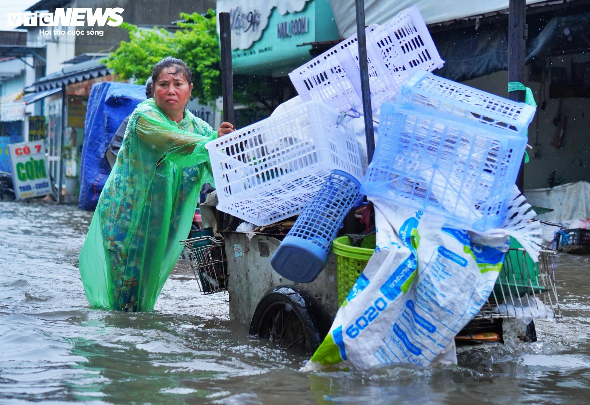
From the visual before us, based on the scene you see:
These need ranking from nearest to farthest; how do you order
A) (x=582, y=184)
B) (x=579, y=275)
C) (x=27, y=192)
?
(x=579, y=275) < (x=582, y=184) < (x=27, y=192)

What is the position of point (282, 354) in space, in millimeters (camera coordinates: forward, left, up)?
(7039, 66, -806)

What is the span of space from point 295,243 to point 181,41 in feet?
76.5

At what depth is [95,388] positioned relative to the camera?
5949 millimetres

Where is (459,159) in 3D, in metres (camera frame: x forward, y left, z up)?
(5.86, -0.72, 0.19)

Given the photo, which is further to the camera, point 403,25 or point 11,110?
point 11,110

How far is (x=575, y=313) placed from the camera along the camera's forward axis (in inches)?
396

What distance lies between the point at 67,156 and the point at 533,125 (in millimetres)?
26606

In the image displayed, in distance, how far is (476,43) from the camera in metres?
17.2

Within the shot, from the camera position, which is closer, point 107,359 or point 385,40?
point 107,359

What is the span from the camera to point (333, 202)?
6297 millimetres

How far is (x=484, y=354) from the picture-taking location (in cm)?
714

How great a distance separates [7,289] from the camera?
1153cm

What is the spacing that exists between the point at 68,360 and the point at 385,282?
1981mm

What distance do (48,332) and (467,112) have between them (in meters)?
3.22

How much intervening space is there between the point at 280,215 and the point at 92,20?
165 ft

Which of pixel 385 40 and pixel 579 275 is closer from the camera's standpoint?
pixel 385 40

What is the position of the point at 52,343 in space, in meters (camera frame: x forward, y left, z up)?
(7.47, 1.36, -0.79)

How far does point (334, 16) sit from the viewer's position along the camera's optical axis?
2200cm

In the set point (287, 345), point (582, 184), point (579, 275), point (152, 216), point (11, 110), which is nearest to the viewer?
point (287, 345)

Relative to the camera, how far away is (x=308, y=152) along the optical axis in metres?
6.34

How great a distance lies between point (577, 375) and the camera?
6.59 m

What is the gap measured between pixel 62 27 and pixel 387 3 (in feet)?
136
